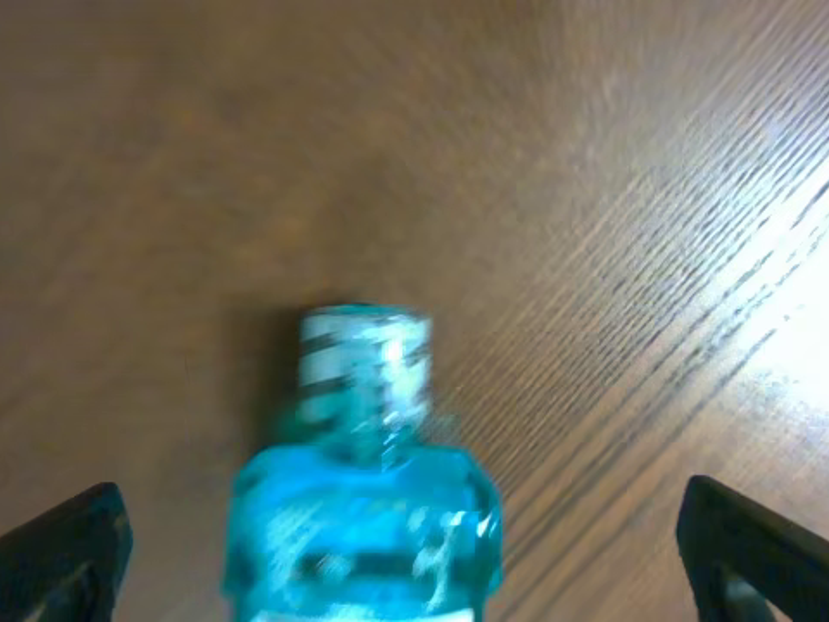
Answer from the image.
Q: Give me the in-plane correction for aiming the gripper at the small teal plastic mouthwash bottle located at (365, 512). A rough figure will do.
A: left by 10 millimeters, down by 33 millimeters
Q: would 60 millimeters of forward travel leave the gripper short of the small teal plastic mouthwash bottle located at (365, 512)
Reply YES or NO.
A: NO
